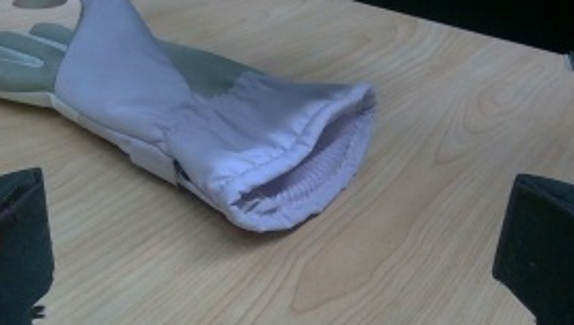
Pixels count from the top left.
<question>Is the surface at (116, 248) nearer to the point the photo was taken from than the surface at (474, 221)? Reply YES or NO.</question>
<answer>YES.</answer>
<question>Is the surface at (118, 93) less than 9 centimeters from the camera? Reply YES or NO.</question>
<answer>NO.</answer>
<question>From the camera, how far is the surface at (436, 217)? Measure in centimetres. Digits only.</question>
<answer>21.3</answer>
